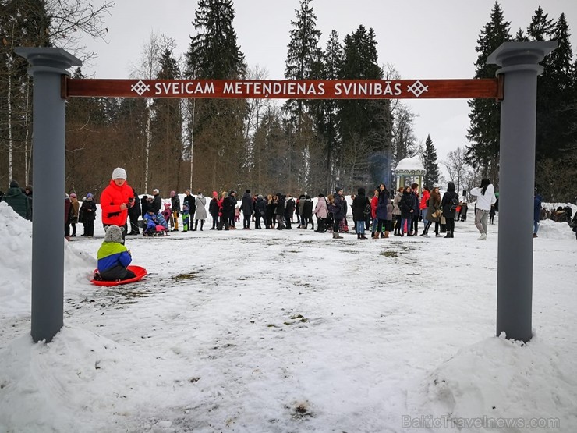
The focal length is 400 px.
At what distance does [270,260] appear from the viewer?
917 centimetres

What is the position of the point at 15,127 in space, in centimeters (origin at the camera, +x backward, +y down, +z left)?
(-1454, -325, 1000)

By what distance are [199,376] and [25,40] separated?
1050 cm

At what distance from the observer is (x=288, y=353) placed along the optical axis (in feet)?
12.5

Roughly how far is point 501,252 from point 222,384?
2.51 metres

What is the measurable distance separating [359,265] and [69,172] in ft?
92.6

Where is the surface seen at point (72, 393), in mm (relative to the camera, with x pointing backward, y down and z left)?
(-2918, 1300, 1589)

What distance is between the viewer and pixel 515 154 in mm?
3188

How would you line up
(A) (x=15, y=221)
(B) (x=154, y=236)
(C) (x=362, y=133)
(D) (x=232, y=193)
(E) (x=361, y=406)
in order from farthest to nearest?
(C) (x=362, y=133) > (D) (x=232, y=193) > (B) (x=154, y=236) > (A) (x=15, y=221) > (E) (x=361, y=406)

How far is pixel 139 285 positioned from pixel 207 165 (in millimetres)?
31391

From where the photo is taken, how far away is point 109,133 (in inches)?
1348

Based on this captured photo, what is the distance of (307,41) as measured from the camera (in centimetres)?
4456

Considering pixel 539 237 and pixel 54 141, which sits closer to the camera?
pixel 54 141

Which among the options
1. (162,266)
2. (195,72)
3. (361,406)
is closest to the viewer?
(361,406)

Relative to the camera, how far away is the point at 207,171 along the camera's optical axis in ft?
122

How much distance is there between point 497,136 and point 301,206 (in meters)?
30.6

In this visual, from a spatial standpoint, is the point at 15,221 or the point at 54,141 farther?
the point at 15,221

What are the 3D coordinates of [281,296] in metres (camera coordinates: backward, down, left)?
(-5.91, 1.18, 0.11)

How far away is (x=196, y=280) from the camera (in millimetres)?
7047

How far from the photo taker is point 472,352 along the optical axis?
3111mm

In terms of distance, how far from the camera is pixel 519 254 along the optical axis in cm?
315

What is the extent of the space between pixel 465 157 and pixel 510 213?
169 feet
